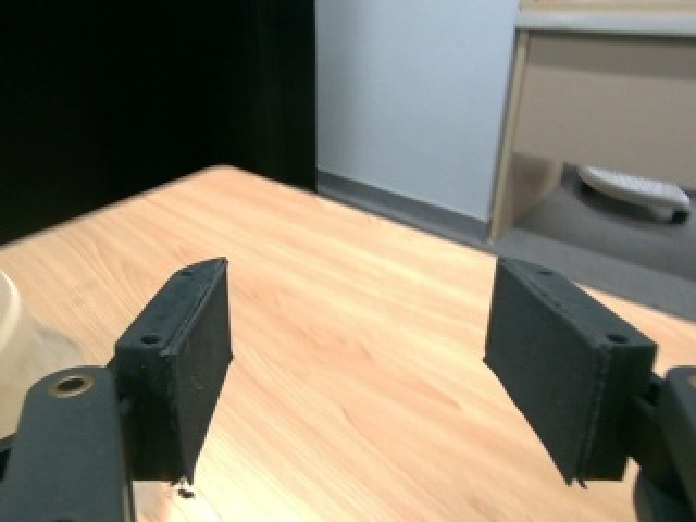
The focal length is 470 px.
### How far is the surface at 431,133 to the surface at 22,196, in feet? Just the number.
4.0

### how far is the surface at 536,112 from the surface at 101,253 in real life
Answer in feet. Just the number.
4.2

### distance camera the surface at 594,120
Answer in feet. Just the number.
4.2

### How much distance separates the camera from the surface at 22,196, in feet? Just the number.
3.6

